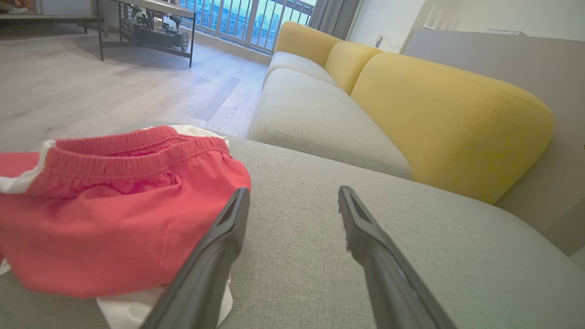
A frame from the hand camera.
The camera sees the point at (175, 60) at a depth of 2.172 m.
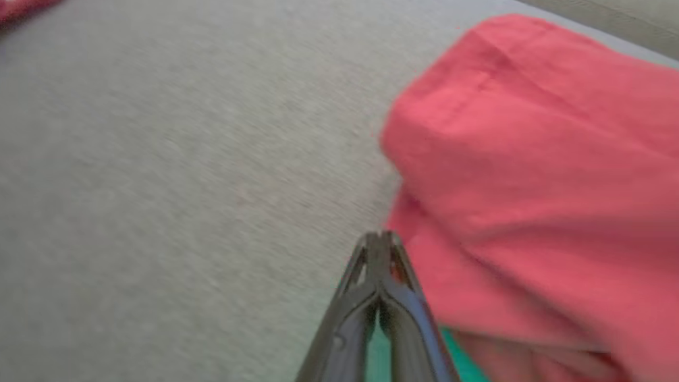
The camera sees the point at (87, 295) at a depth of 0.128 m.
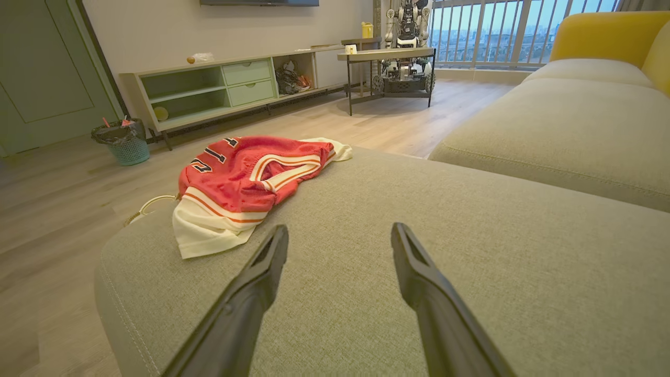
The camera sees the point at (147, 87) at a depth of 1.769 m.
